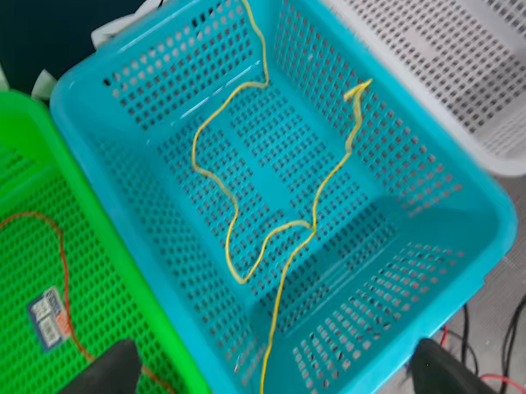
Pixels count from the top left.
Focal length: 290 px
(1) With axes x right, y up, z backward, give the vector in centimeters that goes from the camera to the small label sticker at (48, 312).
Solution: (-23.4, -11.7, -30.4)
